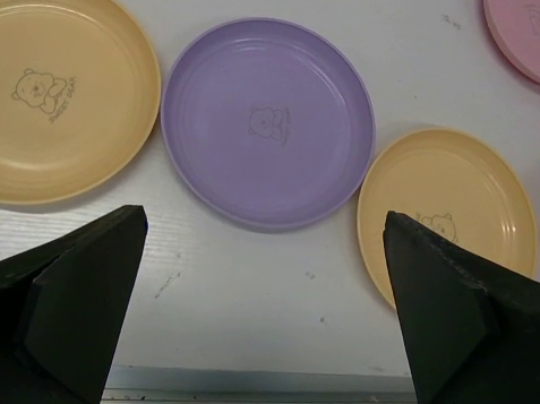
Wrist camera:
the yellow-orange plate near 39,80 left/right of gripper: left
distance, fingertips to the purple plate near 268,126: 28.0 cm
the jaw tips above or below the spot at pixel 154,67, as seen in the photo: below
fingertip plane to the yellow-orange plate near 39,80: 21.3 cm
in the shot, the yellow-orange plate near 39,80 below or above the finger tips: above
